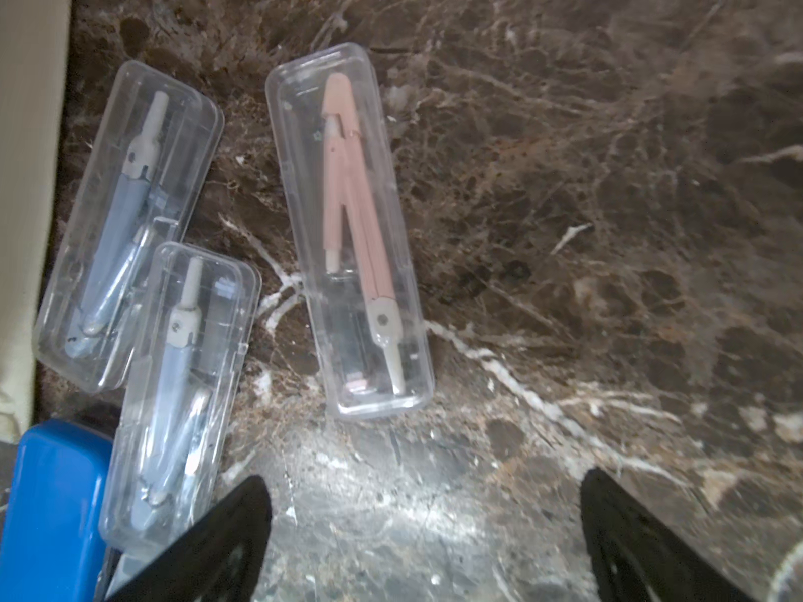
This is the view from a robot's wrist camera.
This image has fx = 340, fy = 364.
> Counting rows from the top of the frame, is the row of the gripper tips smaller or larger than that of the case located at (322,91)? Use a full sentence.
The row number is larger for the gripper tips.
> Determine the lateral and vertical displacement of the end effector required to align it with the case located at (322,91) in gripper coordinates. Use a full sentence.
The alignment correction needed for the case located at (322,91) in the gripper's own frame is 0.042 metres to the left and 0.097 metres up.
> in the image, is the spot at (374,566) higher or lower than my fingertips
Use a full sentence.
The spot at (374,566) is lower in the image.
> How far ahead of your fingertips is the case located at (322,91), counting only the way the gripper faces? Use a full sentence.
Along where the gripper points, the separation between its tips and the case located at (322,91) is 0.095 metres.
